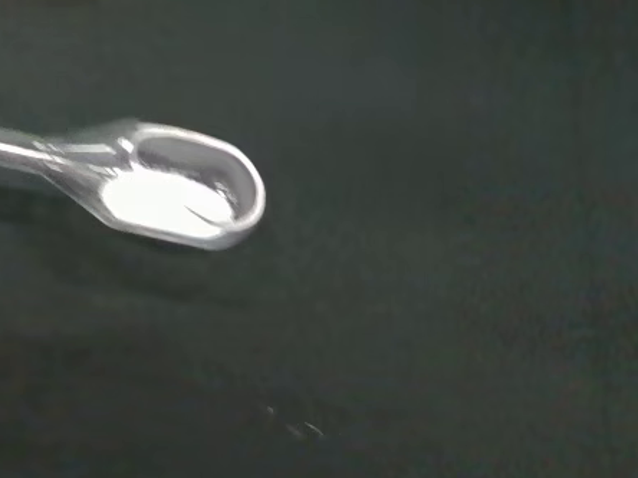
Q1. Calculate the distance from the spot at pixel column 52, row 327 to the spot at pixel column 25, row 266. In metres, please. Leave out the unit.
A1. 0.024

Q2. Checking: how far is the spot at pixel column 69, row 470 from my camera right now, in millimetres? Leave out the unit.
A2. 239

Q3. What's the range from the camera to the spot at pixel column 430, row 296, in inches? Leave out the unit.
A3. 11.7

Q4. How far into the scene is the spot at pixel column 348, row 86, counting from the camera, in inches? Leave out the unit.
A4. 13.5

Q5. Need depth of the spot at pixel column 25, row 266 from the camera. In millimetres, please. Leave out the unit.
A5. 270

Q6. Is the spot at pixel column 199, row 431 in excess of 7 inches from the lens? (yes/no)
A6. yes

